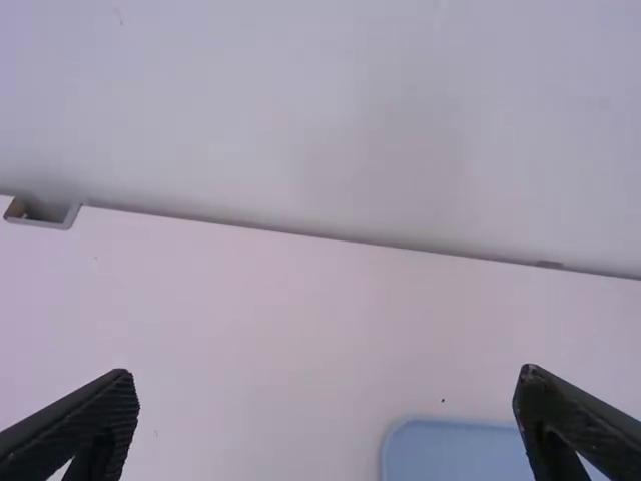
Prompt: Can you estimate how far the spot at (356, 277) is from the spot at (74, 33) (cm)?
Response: 31.4 cm.

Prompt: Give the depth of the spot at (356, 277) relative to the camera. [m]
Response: 0.419 m.

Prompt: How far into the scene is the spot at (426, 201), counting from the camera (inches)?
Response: 15.9 in.

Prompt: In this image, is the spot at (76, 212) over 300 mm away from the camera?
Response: Yes.

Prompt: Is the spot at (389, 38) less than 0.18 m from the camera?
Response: No.

